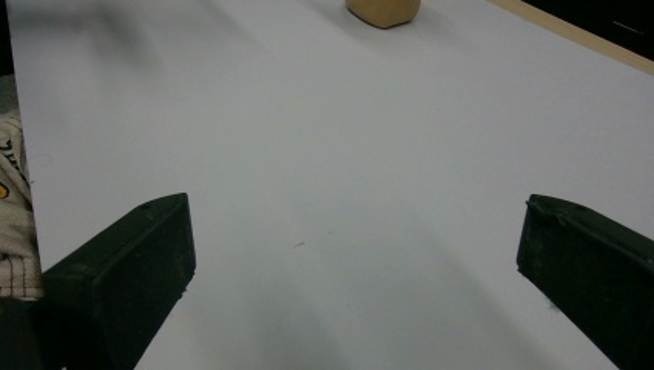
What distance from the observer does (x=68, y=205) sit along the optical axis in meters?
0.194

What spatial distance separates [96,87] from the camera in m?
0.266

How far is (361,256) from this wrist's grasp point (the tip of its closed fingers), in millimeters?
79

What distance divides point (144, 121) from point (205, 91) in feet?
0.173

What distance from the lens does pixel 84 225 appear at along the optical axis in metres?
0.186

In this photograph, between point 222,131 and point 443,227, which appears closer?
point 443,227

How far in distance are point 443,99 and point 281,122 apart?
137mm

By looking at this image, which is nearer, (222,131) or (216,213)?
(216,213)

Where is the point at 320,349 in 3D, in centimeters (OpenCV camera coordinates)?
(-0.3, 7.5, 15.2)

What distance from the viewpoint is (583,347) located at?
0.520 feet

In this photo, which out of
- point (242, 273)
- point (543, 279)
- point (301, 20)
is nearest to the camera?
point (543, 279)

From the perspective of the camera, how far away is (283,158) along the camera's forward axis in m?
0.227

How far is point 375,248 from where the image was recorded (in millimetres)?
187

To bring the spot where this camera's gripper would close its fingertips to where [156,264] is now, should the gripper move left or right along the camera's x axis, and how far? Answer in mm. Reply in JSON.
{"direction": "left", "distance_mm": 46}

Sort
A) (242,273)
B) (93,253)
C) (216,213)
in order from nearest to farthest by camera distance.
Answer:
1. (93,253)
2. (242,273)
3. (216,213)

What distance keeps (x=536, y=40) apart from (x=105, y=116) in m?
0.416

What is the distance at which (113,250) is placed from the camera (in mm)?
63

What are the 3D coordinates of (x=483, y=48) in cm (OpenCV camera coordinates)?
(16.0, -13.9, 34.0)

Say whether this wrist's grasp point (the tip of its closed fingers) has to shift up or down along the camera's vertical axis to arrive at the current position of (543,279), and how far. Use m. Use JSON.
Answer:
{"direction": "down", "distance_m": 0.017}

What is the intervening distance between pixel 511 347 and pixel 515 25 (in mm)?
363

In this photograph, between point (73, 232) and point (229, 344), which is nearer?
point (229, 344)

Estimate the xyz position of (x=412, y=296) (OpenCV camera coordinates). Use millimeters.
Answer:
(44, 57, 171)

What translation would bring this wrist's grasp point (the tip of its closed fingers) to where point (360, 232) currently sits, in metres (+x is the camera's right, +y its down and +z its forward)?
(0.011, 0.021, 0.081)

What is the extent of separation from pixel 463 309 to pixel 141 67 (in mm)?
305

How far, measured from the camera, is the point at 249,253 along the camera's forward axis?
0.181 m

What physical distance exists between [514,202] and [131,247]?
21.7 cm

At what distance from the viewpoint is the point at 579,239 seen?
73 mm
